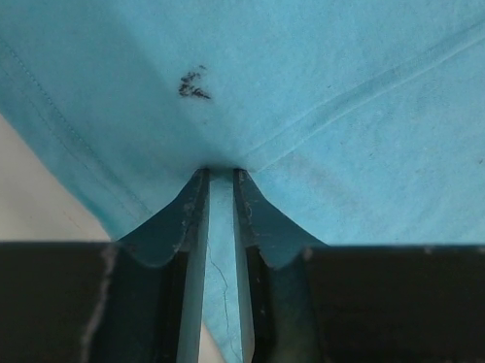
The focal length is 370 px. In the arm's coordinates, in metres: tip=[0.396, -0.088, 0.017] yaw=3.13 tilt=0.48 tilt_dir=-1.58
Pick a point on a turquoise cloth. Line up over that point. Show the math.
Turquoise cloth: pixel (333, 48)
Going straight down, the gripper lands at: (220, 168)
Error right in the picture ≈ 0.042 m
Error up in the picture ≈ 0.049 m
Picture right, in the arm's axes = (cos(yaw), sin(yaw)) = (cos(3.13), sin(3.13)) = (-1.000, 0.012)
Picture up, in the arm's axes = (-sin(yaw), cos(yaw)) = (-0.012, -1.000)
Move = error right × picture right + error up × picture up = 0.042 × (-1.000, 0.012) + 0.049 × (-0.012, -1.000) = (-0.043, -0.048) m
New position = tip + move = (0.396, -0.088) + (-0.043, -0.048) = (0.353, -0.136) m
Length of the move = √((-0.043)² + (-0.048)²) = 0.064 m
Already lined up (within 0.02 m)? 0.064 ≥ 0.02, so no
